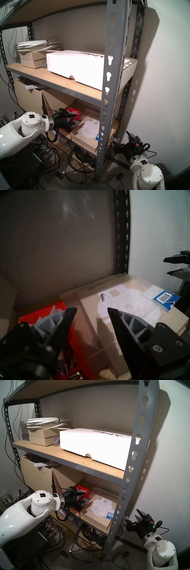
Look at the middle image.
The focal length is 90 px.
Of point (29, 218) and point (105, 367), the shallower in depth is point (105, 367).
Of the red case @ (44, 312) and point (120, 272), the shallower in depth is the red case @ (44, 312).
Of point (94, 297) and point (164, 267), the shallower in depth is point (94, 297).
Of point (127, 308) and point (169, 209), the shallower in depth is point (127, 308).
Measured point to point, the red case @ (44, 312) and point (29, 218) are 243mm apart.
